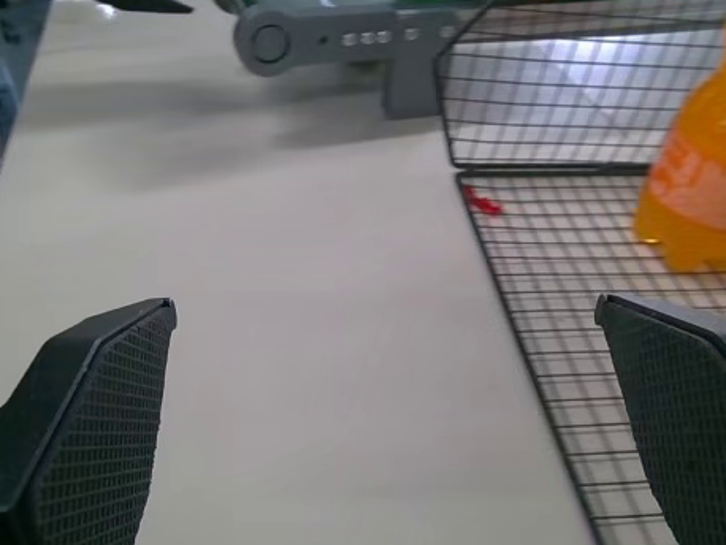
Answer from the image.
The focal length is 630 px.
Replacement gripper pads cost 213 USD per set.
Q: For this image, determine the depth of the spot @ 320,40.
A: 36.4 cm
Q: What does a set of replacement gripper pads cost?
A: A set costs 213 USD.
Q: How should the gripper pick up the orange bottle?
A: Grip its sides gently, keep it upright.
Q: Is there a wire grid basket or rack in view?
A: Yes, there's a dark wire grid on the right side.
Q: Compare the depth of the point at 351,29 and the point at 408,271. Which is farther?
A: The point at 351,29
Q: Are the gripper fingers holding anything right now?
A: No, there's nothing between the fingers.
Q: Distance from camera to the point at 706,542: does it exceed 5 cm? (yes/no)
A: Yes
